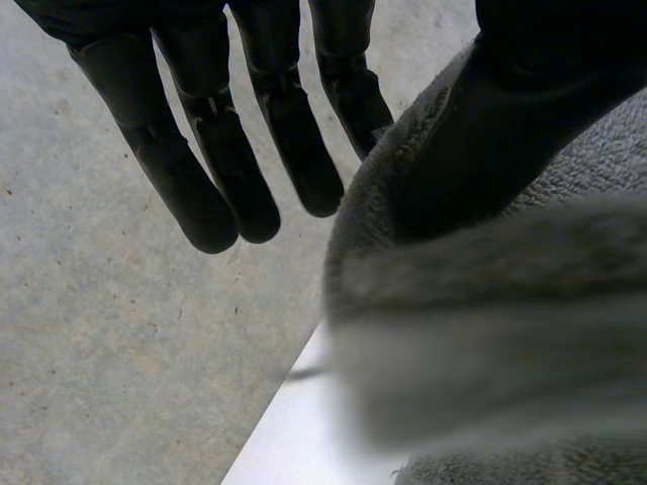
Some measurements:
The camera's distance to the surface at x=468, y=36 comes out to 29.1 in.
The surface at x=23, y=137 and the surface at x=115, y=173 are 3.9 in apart.
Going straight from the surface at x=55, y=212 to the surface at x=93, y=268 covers 2.9 in.
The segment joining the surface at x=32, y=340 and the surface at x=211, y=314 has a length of 7.1 in.
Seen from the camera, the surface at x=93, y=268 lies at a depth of 17.2 in.
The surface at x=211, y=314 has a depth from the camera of 18.8 in.
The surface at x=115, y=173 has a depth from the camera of 18.3 in.
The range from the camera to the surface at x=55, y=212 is 17.1 in.
